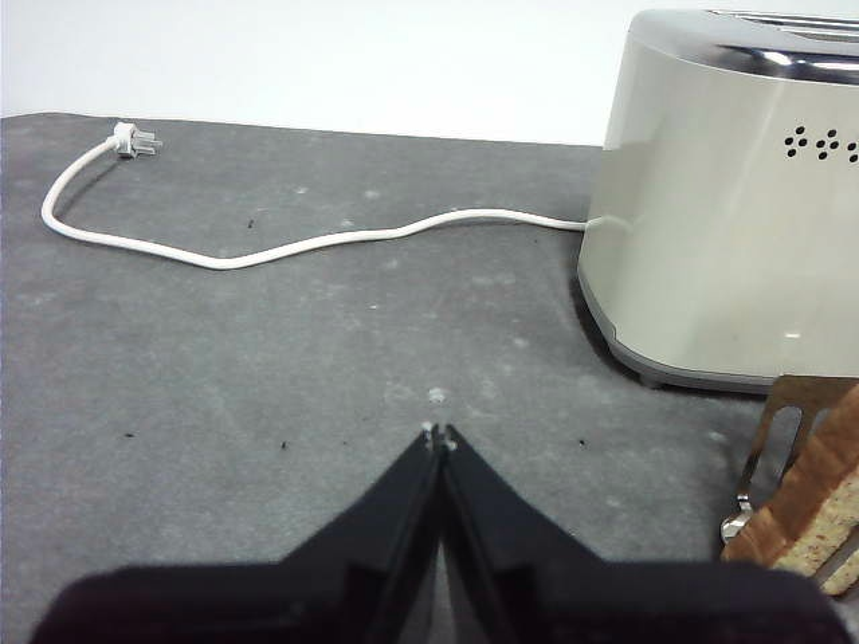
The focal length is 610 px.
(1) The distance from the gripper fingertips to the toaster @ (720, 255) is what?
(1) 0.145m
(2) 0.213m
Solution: 2
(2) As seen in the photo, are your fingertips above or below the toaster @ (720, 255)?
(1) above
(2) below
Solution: 2
